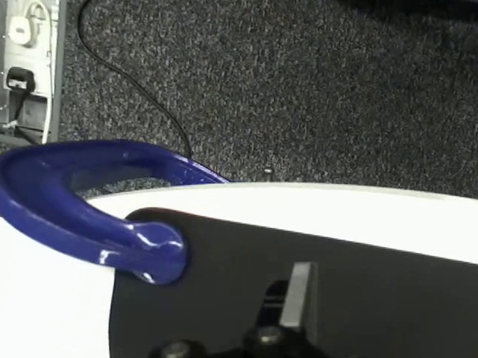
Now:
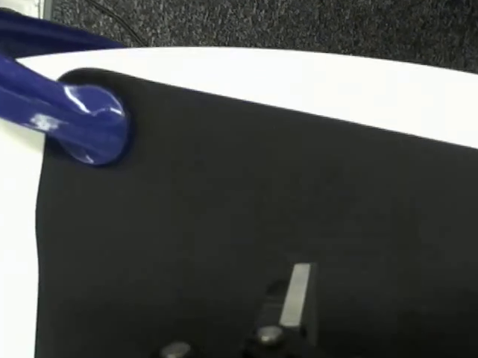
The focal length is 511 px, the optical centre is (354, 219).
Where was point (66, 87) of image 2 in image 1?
[133, 225]
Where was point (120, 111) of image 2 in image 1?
[179, 243]
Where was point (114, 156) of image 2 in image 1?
[174, 277]
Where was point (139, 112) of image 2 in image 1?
[194, 241]
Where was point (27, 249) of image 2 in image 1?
[99, 353]
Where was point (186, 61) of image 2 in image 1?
[232, 200]
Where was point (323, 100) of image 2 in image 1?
[346, 228]
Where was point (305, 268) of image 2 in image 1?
on the gripper
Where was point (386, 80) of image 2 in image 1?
[397, 211]
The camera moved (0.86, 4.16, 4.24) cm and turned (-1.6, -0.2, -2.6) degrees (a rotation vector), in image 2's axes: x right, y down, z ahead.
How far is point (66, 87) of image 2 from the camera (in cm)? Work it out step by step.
Same point in image 1: (133, 225)
Lens distortion: small
With the camera's turn undone = (133, 225) rotated by (1.6, 0.2, 2.6) degrees = (135, 201)
Shift in y = 201 - 87 = 114 px
Pixels from centre = 201 - 219 = -18 px
Depth = (focal length * move down - pixels from centre * move ahead) / shift = (511 * 4.16 - (-18) * 4.24) / 114 = (2125.76 - (-76.32)) / 114 = 2202.08 / 114 = 19.3 cm
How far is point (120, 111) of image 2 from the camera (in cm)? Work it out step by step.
Same point in image 1: (179, 243)
Lens distortion: small
With the camera's turn undone = (179, 243) rotated by (1.6, 0.2, 2.6) degrees = (181, 221)
Shift in y = 221 - 111 = 110 px
Pixels from centre = 221 - 219 = 2 px
Depth = (focal length * move down - pixels from centre * move ahead) / shift = (511 * 4.16 - 2 * 4.24) / 110 = (2125.76 - 8.48) / 110 = 2117.28 / 110 = 19.2 cm
